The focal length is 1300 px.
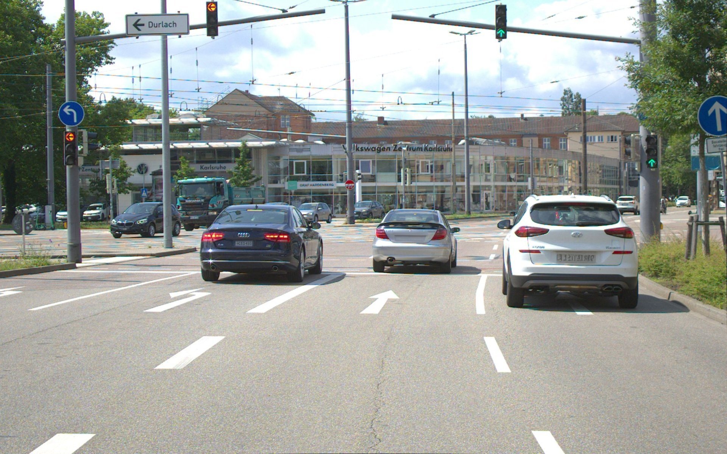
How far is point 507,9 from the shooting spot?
101ft

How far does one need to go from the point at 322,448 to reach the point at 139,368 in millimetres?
3965

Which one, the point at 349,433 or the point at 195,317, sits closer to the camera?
the point at 349,433

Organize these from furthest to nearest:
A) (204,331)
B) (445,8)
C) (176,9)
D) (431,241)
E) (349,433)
(176,9) → (445,8) → (431,241) → (204,331) → (349,433)

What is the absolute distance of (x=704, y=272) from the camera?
20.5 metres

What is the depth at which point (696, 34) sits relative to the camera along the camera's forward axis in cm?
2223

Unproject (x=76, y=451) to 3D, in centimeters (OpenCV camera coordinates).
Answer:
(-174, 139, 791)

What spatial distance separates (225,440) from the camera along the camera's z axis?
8.31m

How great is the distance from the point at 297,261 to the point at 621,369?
12.0 meters

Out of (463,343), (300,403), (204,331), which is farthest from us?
(204,331)

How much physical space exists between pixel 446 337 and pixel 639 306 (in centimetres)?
434

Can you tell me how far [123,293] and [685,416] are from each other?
1295 centimetres

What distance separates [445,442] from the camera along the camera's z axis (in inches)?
330

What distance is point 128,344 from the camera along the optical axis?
13804mm

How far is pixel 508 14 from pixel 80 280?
12.6 meters

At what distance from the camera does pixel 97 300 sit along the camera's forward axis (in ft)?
63.5

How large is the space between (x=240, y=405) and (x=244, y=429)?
0.98 metres

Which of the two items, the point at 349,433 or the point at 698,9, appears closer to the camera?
the point at 349,433

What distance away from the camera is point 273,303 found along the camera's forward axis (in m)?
19.1

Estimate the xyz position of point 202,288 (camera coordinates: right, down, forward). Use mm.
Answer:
(-2740, 1134, 22403)

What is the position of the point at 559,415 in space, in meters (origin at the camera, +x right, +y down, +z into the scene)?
(1.45, 1.41, 9.51)

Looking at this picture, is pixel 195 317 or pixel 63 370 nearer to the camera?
pixel 63 370

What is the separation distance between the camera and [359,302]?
19809mm
